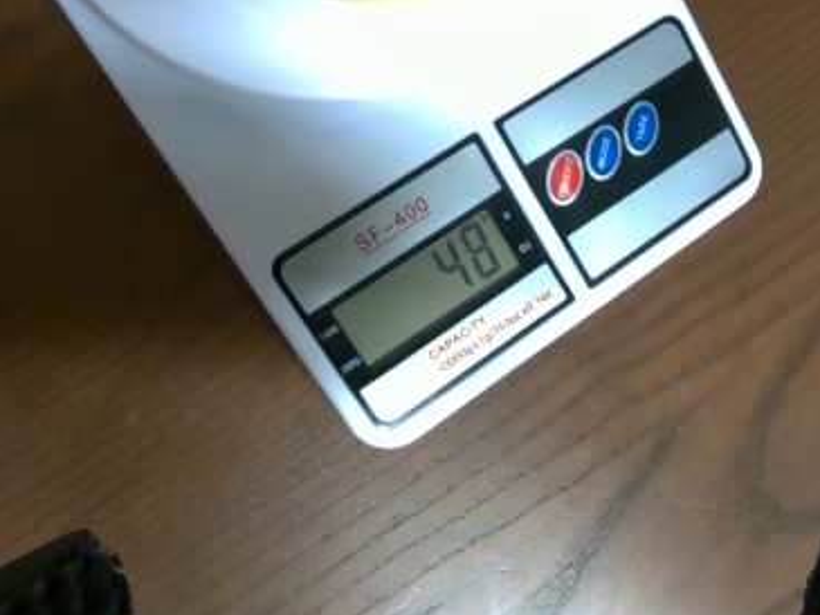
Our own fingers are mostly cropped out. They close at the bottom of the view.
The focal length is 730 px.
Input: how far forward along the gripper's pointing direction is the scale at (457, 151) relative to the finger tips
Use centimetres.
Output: 12.7 cm.
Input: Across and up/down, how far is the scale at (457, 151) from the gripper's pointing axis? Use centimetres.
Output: 0.3 cm left / 2.8 cm up.
